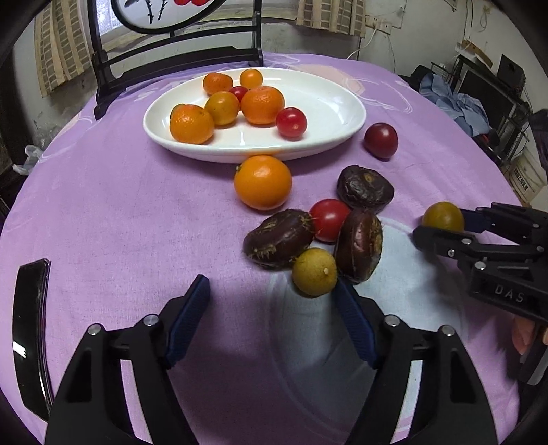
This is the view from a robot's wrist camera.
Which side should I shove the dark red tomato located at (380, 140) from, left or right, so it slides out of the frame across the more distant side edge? right
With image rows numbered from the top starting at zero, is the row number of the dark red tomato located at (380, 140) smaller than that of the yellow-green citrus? yes
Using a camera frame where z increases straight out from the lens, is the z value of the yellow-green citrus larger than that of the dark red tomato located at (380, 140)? no
